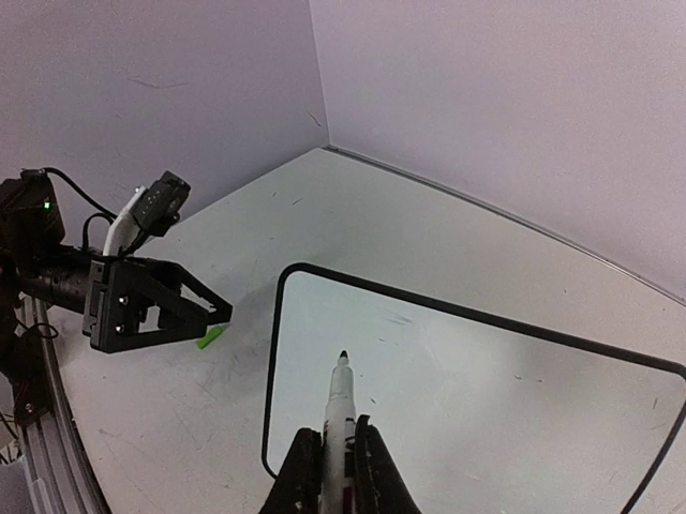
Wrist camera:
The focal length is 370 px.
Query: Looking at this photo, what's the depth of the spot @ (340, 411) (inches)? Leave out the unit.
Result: 3.9
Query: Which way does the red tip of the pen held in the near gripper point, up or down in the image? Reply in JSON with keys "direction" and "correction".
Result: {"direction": "up", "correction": "the tip is black, not red"}
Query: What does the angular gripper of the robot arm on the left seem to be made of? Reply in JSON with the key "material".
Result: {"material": "plastic"}
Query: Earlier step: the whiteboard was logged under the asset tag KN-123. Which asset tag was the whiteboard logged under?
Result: KN-123
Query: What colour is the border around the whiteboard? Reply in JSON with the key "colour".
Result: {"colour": "black"}
